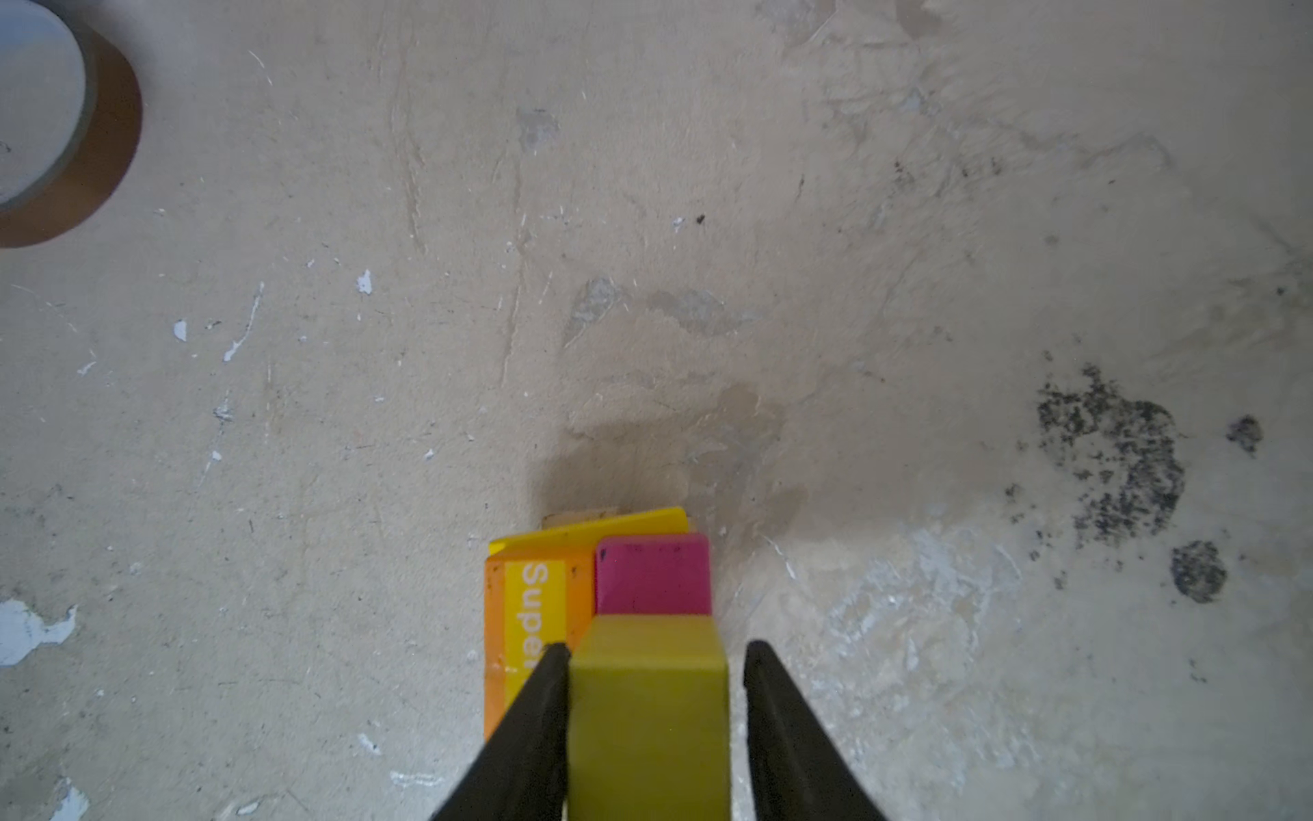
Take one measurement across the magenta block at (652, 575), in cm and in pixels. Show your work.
Actual size ~ 2.9 cm
Edge pixels: (596, 576), (710, 574)
Size in pixels = sqrt((710 - 596)**2 + (576 - 574)**2) = 114 px
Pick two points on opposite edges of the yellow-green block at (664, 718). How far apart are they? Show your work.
Actual size ~ 2.8 cm
Edge pixels: (569, 718), (728, 718)
Size in pixels = 728 - 569 = 159 px
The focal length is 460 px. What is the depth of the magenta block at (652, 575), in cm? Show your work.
Depth = focal length * actual size / size in pixels = 460 * 2.9 / 114 = 11.7 cm
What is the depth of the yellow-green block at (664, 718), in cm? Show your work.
Depth = focal length * actual size / size in pixels = 460 * 2.8 / 159 = 8.1 cm
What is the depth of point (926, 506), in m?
0.160
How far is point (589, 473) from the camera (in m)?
0.164
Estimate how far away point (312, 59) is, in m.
0.186
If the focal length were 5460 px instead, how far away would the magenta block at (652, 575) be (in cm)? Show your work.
Depth = focal length * actual size / size in pixels = 5460 * 2.9 / 114 = 138.9 cm
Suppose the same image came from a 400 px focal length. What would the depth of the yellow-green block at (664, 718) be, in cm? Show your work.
Depth = focal length * actual size / size in pixels = 400 * 2.8 / 159 = 7.0 cm
